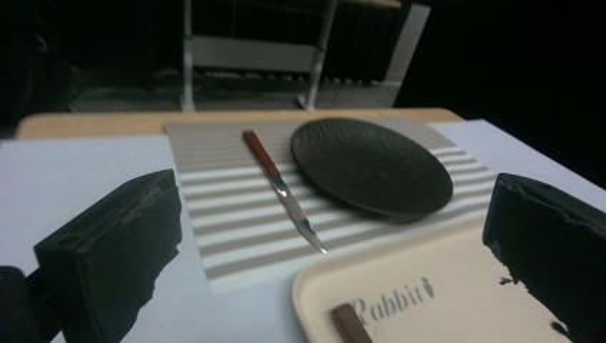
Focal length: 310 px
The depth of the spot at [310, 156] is 15.1 inches.
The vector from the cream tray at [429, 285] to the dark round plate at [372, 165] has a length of 6.9 inches.
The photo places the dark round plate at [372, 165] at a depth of 16.1 inches.
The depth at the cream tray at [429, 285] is 10.8 inches.
